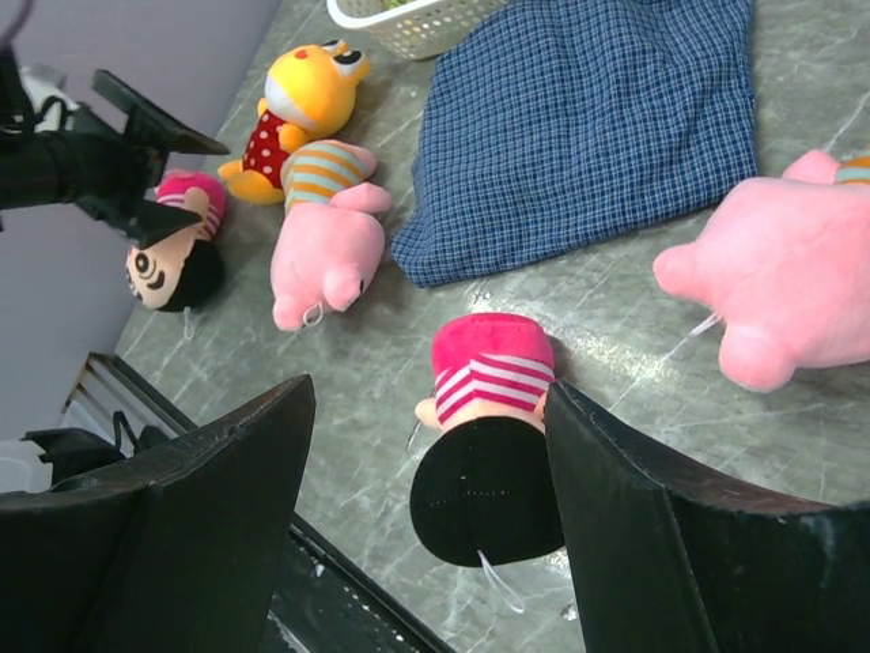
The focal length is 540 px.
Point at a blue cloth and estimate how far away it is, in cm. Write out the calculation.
Position in the image: (587, 121)
Opposite edges: (420, 145), (752, 134)
Size in the image = √((752 − 420)² + (145 − 134)²) = 332 px
True size ≈ 26.0 cm
Depth = focal length × true size / size in the image = 540 × 26.0 / 332 = 42.3 cm
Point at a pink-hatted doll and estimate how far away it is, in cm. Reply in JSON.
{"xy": [484, 509], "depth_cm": 31.5}
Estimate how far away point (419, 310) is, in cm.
48.7
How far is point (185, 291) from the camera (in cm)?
60.3
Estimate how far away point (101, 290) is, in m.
0.729
